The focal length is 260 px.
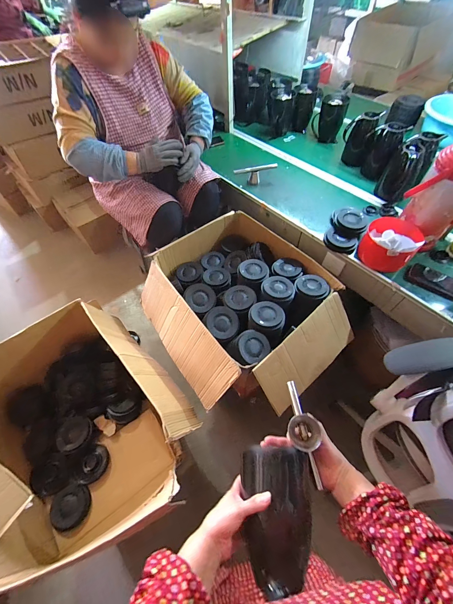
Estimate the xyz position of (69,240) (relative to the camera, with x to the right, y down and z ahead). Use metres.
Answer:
(-1.284, -0.506, 2.093)

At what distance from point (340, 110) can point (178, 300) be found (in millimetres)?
1280

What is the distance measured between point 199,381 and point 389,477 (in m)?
0.756

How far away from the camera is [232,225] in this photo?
1171 mm

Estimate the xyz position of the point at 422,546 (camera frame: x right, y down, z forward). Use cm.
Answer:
(27.6, 34.5, 36.1)

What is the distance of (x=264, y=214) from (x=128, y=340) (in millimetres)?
819

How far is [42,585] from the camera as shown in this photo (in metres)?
1.025

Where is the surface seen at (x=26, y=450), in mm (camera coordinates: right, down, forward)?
(-686, 510, 881)

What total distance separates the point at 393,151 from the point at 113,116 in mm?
1153

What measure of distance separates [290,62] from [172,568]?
2259 mm

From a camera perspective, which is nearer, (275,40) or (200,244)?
(200,244)

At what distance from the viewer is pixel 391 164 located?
110.8cm

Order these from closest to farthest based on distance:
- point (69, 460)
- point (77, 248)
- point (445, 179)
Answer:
point (445, 179)
point (69, 460)
point (77, 248)

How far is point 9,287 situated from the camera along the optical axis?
1839mm

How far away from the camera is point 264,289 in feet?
3.167

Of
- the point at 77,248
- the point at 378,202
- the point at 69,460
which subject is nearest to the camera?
the point at 69,460

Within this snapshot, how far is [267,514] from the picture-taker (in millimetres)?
441

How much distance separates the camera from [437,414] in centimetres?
62.6

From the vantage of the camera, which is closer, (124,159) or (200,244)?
(124,159)

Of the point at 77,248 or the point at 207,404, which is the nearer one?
the point at 207,404

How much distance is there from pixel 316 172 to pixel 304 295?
770 mm

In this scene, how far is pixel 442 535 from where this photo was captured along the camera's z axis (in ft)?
1.219

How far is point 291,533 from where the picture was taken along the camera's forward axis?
1.417 ft
